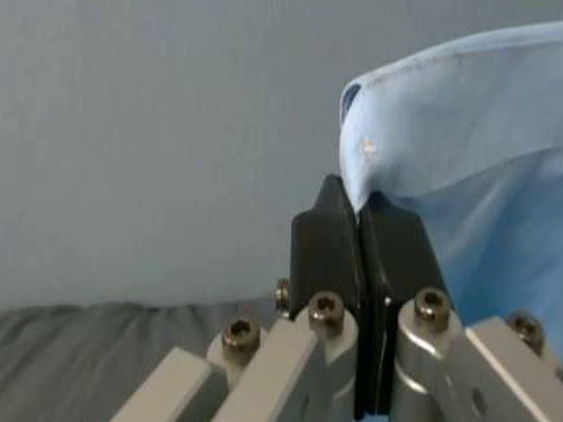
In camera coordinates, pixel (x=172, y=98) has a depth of 17.5 inches.
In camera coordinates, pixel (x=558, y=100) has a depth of 5.1 inches.
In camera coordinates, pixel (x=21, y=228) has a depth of 23.1 inches.
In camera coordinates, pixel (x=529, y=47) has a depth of 4.9 inches.
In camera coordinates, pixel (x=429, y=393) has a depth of 3.6 inches.
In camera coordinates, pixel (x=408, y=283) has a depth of 4.0 inches.
